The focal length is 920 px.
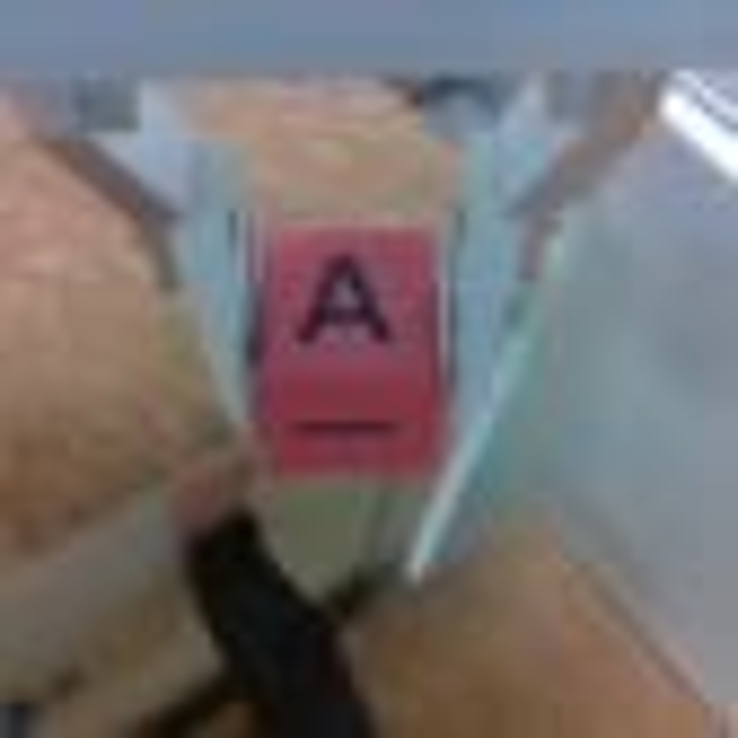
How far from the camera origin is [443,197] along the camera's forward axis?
0.842ft

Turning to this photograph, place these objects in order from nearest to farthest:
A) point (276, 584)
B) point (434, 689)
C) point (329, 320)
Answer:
point (329, 320)
point (276, 584)
point (434, 689)

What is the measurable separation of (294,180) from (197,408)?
0.239 ft

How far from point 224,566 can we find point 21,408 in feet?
0.253

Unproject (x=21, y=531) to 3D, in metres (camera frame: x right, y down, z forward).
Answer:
(-0.077, 0.035, 0.202)

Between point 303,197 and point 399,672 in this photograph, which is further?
point 399,672

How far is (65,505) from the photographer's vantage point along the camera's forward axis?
0.206m

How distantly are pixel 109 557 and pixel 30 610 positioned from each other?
0.021m

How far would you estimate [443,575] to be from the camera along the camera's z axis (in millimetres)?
416

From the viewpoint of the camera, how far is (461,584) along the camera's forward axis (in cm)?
41.5

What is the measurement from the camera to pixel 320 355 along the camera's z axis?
171mm

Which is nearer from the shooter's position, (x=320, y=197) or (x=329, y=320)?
(x=329, y=320)

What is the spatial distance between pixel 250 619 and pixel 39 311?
10.0 centimetres

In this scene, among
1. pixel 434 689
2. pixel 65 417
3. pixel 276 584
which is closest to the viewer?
pixel 65 417

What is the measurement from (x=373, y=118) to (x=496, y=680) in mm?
246

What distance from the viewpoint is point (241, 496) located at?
0.816 feet

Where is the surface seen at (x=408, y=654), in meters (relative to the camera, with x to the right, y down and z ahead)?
(0.013, 0.122, 0.397)

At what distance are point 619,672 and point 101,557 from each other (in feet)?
0.852

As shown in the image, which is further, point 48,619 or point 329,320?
point 48,619

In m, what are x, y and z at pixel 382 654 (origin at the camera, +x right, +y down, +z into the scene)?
(0.002, 0.122, 0.396)

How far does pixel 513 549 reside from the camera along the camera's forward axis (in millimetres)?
427

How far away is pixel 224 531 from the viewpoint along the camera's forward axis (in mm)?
261

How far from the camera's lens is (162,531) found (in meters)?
0.235
